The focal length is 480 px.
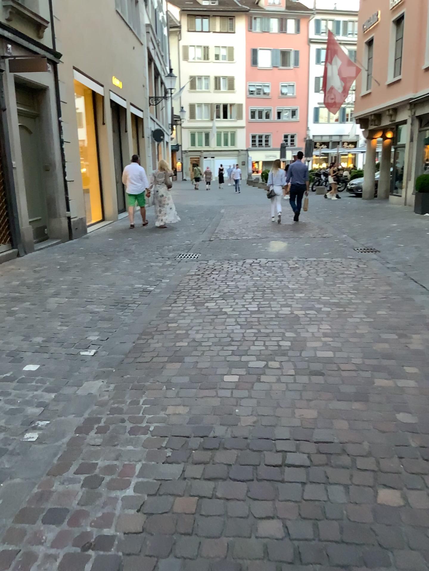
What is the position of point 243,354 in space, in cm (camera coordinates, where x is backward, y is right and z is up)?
(-341, 21, -54)

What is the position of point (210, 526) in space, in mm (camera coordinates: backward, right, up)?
(-1764, -13, -917)

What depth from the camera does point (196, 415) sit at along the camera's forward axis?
2.58 m

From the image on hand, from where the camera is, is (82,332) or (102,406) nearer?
(102,406)

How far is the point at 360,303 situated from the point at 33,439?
321 cm

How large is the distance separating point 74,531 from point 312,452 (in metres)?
1.07

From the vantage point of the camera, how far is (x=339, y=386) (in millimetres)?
2865

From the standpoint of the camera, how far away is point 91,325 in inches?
163

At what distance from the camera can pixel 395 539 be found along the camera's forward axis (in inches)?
66.0

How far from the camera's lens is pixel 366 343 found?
3.55 meters

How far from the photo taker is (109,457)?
222cm

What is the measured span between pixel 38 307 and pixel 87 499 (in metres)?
2.96

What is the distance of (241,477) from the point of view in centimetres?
203

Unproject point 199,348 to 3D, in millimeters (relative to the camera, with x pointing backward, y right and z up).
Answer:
(-3578, -111, -517)

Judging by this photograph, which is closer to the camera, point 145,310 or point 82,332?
point 82,332

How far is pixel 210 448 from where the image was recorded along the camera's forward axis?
7.39 feet

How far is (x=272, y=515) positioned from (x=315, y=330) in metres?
2.19

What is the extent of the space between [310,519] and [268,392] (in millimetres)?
1059

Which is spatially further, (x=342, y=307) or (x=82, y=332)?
(x=342, y=307)

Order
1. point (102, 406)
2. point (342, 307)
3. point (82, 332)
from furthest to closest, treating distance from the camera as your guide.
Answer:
point (342, 307) > point (82, 332) > point (102, 406)

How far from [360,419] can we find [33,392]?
1922 millimetres

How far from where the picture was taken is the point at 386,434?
233 centimetres

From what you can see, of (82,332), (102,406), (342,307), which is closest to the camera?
(102,406)
